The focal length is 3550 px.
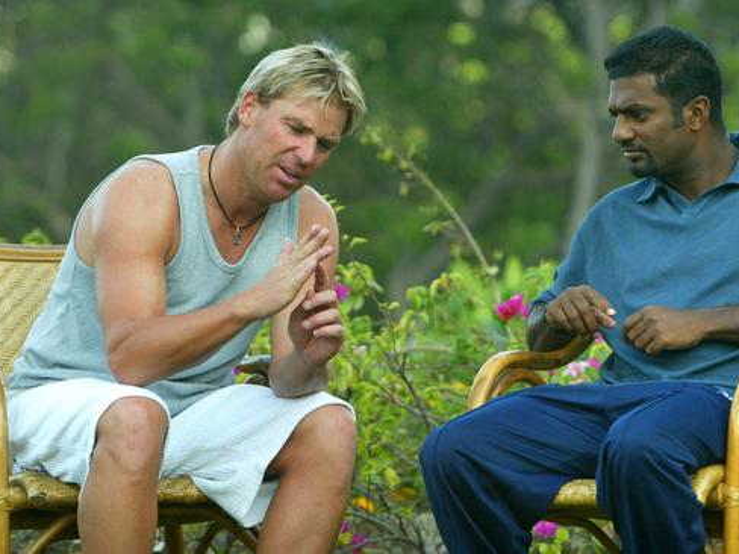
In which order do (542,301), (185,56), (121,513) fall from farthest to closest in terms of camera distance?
(185,56) > (542,301) > (121,513)

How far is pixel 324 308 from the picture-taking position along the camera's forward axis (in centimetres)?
779

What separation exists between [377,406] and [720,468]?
2596 millimetres

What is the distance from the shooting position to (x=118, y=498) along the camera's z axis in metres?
7.26

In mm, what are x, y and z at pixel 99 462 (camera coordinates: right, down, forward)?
(-556, 382, 7312)

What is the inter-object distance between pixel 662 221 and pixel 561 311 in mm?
399

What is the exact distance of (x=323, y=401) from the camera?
25.8 ft

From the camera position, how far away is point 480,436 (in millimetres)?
7864

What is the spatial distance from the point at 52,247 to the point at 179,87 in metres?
38.6

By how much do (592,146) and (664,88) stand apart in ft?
106

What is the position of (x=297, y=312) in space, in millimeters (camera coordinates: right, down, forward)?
(-159, 79, 7853)

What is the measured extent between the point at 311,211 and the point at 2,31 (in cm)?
4233

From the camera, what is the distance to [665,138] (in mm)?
8258

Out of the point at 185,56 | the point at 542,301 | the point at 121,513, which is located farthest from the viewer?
the point at 185,56

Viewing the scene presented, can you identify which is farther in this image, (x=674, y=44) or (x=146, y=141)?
(x=146, y=141)

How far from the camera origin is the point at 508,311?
9.66m

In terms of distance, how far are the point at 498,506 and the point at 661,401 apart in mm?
428

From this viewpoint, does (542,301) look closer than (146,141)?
Yes

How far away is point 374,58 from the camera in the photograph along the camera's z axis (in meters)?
45.1

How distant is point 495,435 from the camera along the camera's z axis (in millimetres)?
7894

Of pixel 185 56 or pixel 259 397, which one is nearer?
pixel 259 397

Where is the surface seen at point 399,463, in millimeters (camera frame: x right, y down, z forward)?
(85, 541, 10275)

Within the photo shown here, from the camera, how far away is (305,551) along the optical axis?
761cm
